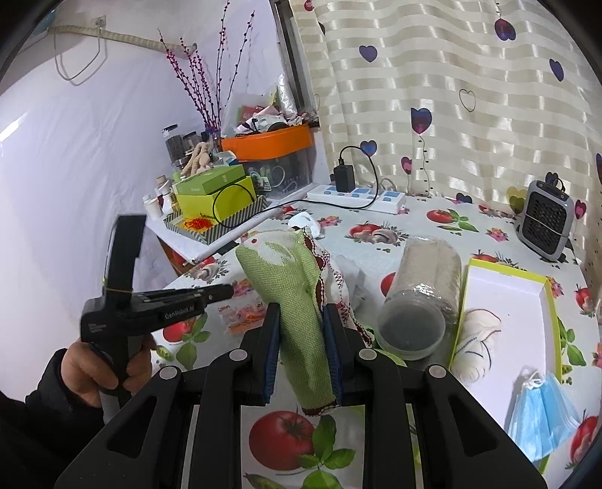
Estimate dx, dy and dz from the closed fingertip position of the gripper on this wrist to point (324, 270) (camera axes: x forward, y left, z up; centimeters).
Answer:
(0.6, -1.3, 2.6)

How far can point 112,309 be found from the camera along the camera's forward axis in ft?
0.43

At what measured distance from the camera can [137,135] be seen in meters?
0.78

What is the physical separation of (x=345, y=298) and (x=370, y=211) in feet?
1.40

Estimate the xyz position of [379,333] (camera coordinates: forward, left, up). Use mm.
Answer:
(189, -71, -72)

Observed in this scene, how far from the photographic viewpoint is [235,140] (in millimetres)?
636

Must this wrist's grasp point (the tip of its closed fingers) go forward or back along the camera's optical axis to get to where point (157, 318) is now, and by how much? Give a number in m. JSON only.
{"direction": "forward", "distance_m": 0.020}

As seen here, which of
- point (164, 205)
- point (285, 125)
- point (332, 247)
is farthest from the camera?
point (164, 205)

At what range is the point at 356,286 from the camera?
286 millimetres

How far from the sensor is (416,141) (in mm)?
458

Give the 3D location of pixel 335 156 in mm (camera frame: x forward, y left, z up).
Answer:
(668, -110, 298)

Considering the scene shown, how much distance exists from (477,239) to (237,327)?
17.76 inches

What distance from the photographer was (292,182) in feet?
2.37

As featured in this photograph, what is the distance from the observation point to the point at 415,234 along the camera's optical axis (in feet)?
1.32

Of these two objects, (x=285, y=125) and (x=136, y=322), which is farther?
(x=285, y=125)

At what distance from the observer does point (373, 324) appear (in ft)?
0.87

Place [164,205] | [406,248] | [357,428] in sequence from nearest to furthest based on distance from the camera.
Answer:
[357,428] < [406,248] < [164,205]

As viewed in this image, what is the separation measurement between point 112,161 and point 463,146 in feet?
4.27

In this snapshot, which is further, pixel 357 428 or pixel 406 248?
pixel 406 248

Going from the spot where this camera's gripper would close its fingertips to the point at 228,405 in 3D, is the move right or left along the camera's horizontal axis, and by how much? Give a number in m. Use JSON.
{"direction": "left", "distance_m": 0.021}

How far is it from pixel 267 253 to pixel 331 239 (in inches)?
12.86

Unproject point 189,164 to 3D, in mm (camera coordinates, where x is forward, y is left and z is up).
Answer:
(842, 463, 371)

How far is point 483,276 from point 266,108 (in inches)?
26.40

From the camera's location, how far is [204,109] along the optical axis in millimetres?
751

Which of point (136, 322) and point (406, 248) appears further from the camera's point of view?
point (406, 248)

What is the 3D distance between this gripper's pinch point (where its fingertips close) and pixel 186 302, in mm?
102

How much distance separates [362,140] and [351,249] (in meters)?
0.34
